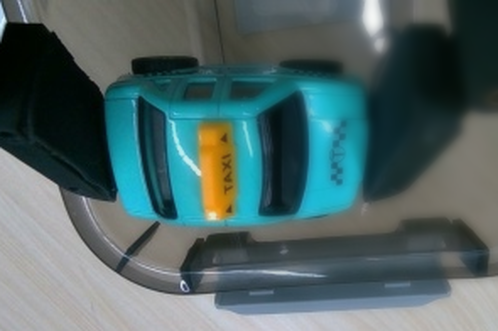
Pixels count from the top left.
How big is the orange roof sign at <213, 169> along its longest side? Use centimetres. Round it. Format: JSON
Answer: {"result_cm": 2}
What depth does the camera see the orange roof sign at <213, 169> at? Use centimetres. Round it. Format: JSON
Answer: {"result_cm": 7}
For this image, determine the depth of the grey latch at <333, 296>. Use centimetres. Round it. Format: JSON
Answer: {"result_cm": 14}
